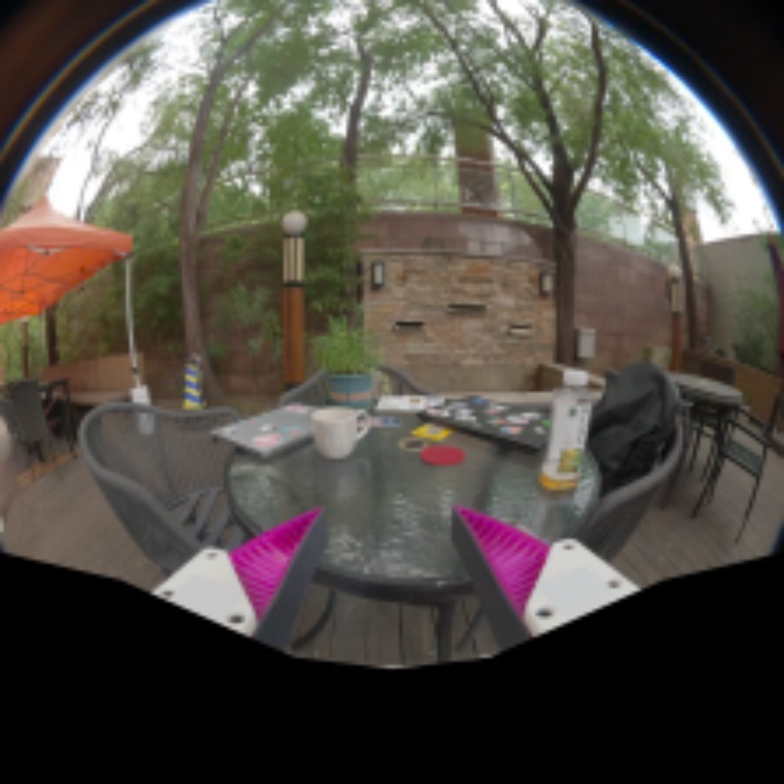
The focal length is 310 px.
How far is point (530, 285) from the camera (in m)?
3.545
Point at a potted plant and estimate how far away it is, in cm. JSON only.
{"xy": [348, 358], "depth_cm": 85.2}
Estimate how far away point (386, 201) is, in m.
3.272
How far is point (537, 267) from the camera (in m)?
3.493
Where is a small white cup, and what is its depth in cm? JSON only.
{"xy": [337, 432], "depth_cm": 56.8}
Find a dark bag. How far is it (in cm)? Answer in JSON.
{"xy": [635, 418], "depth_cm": 61.6}
